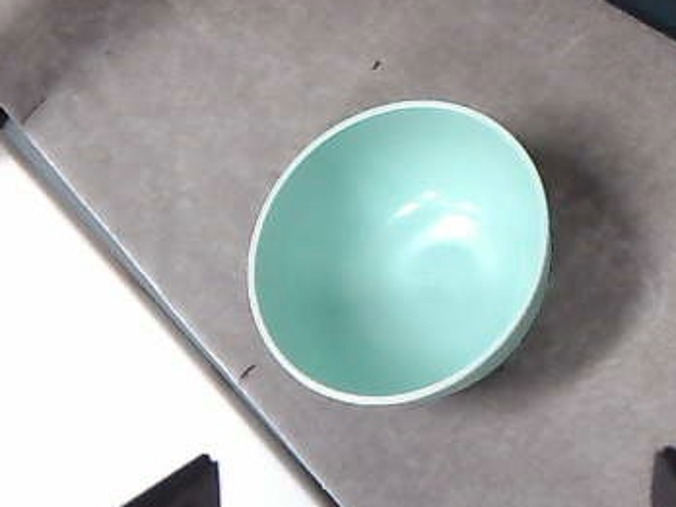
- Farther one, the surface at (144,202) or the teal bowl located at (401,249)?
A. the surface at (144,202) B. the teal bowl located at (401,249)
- A
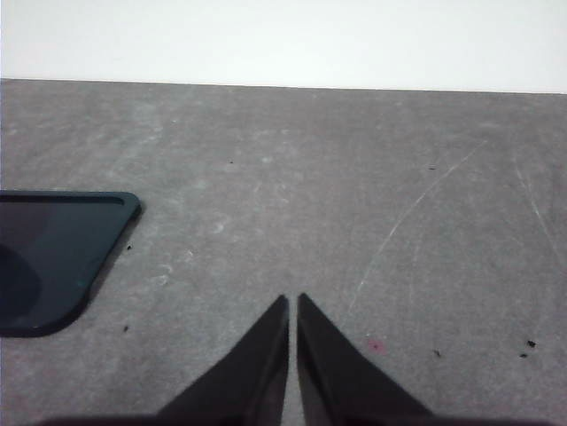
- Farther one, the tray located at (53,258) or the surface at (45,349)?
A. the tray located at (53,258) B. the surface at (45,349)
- A
